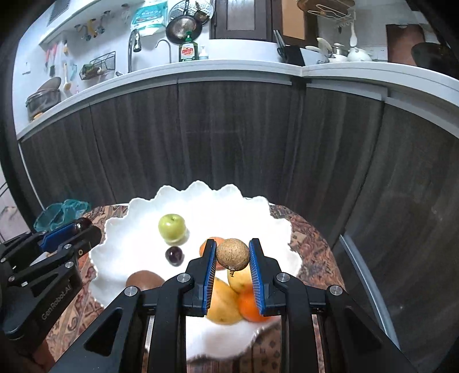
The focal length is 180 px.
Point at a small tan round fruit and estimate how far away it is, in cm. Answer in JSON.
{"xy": [233, 255], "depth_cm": 10.5}
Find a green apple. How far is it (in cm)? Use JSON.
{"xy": [171, 225], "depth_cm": 26.2}
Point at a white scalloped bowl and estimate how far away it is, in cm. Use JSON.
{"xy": [134, 246], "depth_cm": 25.3}
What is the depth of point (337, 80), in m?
0.317
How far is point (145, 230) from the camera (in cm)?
27.8
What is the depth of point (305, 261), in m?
0.258
